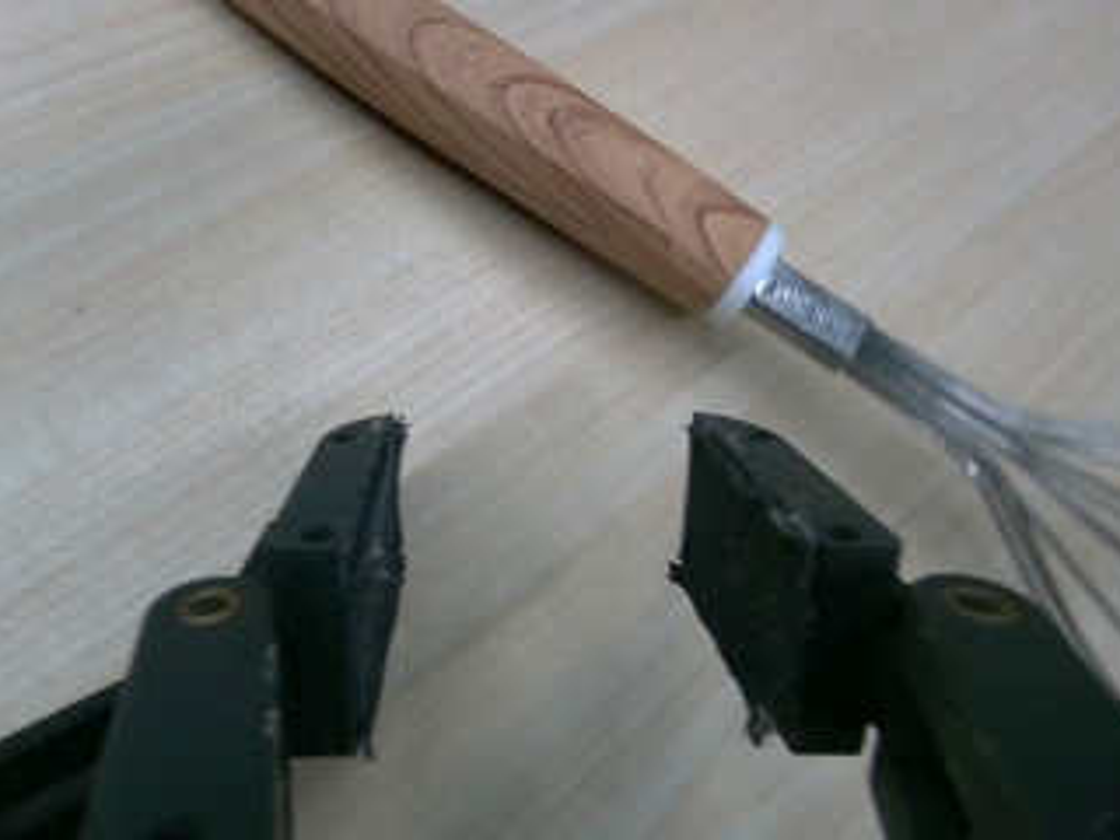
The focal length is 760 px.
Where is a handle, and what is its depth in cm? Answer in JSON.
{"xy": [502, 113], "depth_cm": 13.1}
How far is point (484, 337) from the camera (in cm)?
13.6
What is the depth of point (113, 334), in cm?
12.2
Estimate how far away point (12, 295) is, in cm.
12.0
